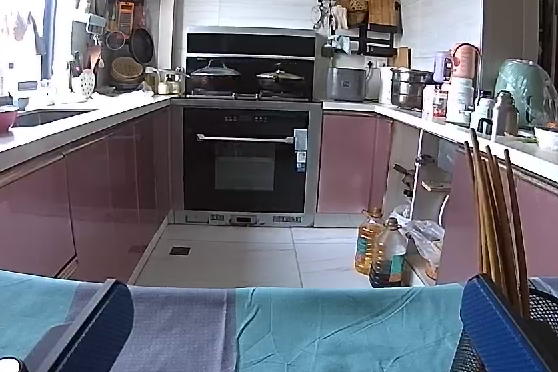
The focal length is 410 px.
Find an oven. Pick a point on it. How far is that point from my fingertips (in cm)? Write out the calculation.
Where the fingertips would meet: at (296, 273), depth ≈ 13.1 cm
Oven: at (247, 159), depth ≈ 241.0 cm
Ahead = object depth - fingertip depth = 241.0 - 13.1 = 227.9 cm
Right of the fingertips ≈ -29.5 cm
Down from the fingertips ≈ -7.6 cm
Distance = √(ahead² + right² + down²) = √(227.9² + (-29.5)² + (-7.6)²) = 229.9 cm
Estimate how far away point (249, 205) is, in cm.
247.5
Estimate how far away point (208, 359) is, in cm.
31.0
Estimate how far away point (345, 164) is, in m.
2.466
